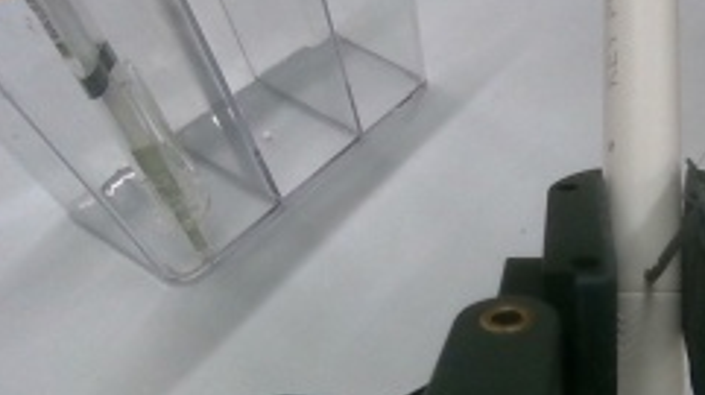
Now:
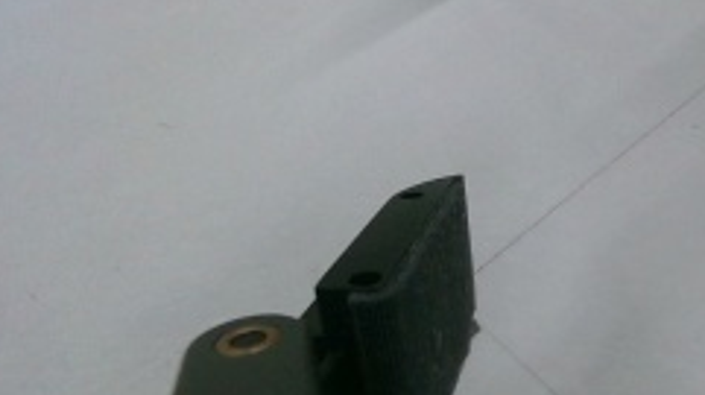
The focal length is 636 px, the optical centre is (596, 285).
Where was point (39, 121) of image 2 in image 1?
out of view
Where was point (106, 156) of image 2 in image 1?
out of view
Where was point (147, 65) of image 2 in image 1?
out of view
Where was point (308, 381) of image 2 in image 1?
on the gripper
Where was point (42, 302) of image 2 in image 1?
out of view
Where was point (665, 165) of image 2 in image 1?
out of view
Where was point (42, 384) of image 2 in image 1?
out of view
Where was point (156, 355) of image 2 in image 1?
out of view
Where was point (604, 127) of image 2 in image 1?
out of view
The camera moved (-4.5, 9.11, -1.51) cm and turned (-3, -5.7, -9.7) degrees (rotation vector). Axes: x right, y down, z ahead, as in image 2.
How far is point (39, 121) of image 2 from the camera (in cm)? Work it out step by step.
In image 1: out of view, so can't triangulate
Estimated depth: about 17.3 cm
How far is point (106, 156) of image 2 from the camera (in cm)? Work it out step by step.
In image 1: out of view, so can't triangulate
Estimated depth: about 16.9 cm
